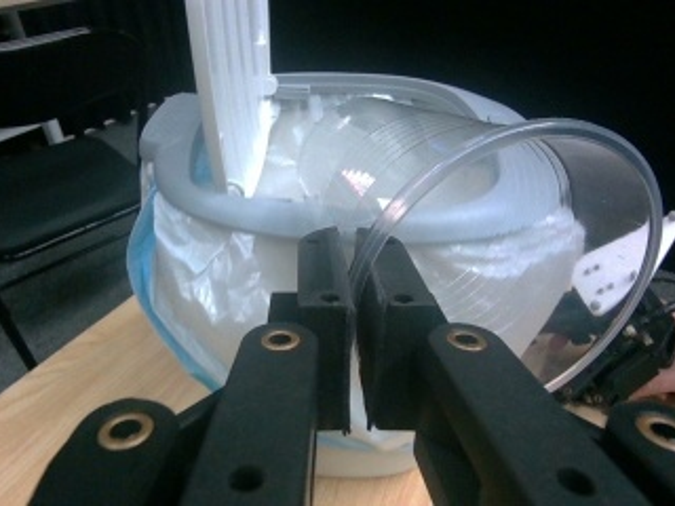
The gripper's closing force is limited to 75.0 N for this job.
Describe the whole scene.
A black gripper is in front of a pale bin lined with a plastic bag, with its white lid standing open. A clear plastic cup is tilted over the bin's rim, and the bin stands on a light wooden table. A dark chair is in the background on the left.

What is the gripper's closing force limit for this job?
The closing force limit is 75.0 N.

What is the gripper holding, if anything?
The rim of a clear plastic cup

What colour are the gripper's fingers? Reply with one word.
Black

Find the difference in distance from the camera, the surface at [30, 332] versus the surface at [245, 481]. Tell me briefly.
The surface at [30, 332] is 114.1 centimeters farther back.

